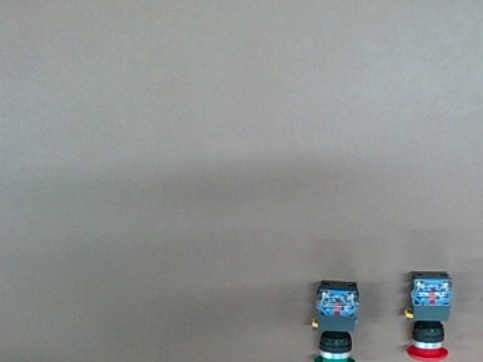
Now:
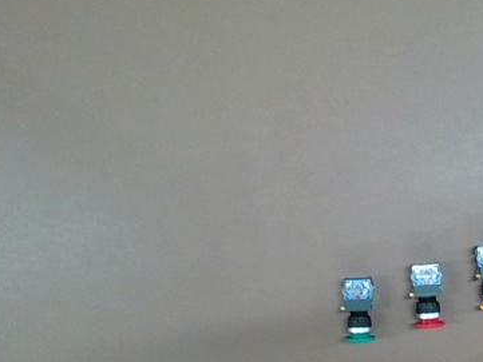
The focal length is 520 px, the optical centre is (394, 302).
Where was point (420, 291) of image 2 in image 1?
[421, 314]
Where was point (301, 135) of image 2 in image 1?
[272, 72]
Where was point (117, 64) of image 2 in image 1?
out of view
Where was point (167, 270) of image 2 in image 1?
[67, 248]
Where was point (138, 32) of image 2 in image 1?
out of view
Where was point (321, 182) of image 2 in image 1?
[297, 146]
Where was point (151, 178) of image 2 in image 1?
[39, 110]
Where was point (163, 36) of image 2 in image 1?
out of view
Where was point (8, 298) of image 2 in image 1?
out of view
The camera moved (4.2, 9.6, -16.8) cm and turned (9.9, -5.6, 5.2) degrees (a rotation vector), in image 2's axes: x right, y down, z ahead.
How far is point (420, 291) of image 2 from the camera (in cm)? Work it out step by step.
In image 1: (421, 314)
Lens distortion: small
With the camera's turn undone = (421, 314) rotated by (-9.9, 5.6, -5.2) degrees = (479, 401)
Disparity in y = 401 − 291 = 110 px
Pixels from centre = 401 − 302 = 99 px
Depth = (focal length × move down − pixels from centre × move ahead) / disparity = (520 × 9.6 − 99 × (-16.8)) / 110 = (4992 − (-1663.2)) / 110 = 6655.2 / 110 = 60.5 cm
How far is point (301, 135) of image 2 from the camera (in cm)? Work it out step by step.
In image 1: (272, 72)
Lens distortion: small
With the camera's turn undone = (272, 72) rotated by (-9.9, 5.6, -5.2) degrees = (315, 185)
Disparity in y = 185 − 135 = 50 px
Pixels from centre = 185 − 302 = -117 px
Depth = (focal length × move down − pixels from centre × move ahead) / disparity = (520 × 9.6 − (-117) × (-16.8)) / 50 = (4992 − 1965.6) / 50 = 3026.4 / 50 = 60.5 cm
